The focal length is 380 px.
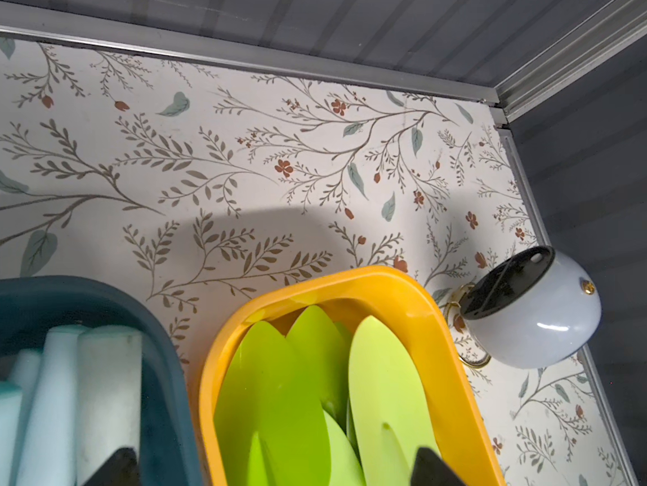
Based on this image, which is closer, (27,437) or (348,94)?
(27,437)

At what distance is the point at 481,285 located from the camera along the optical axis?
347 mm

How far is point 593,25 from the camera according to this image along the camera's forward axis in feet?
1.548

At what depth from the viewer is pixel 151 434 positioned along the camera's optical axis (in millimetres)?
167

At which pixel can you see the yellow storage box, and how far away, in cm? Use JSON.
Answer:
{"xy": [422, 295], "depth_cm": 24.8}

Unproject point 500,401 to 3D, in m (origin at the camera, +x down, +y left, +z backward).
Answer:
(0.130, -0.151, -0.353)

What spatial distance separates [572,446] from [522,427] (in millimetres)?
69

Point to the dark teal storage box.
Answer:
[106,288]

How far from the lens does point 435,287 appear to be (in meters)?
0.353

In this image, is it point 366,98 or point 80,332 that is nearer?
point 80,332

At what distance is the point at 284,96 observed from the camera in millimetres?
323

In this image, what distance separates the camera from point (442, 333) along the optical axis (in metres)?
0.248

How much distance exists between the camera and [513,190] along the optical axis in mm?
466

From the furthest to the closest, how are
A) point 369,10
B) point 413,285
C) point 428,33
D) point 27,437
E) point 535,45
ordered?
point 535,45 → point 428,33 → point 369,10 → point 413,285 → point 27,437

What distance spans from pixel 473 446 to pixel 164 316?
0.653ft

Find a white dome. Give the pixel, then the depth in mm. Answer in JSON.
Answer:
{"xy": [544, 318], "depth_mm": 276}

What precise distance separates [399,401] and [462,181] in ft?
0.835

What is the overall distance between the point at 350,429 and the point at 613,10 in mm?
501

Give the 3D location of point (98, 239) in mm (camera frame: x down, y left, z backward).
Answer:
(-2, 135, -211)

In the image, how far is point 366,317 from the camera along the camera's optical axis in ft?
0.868
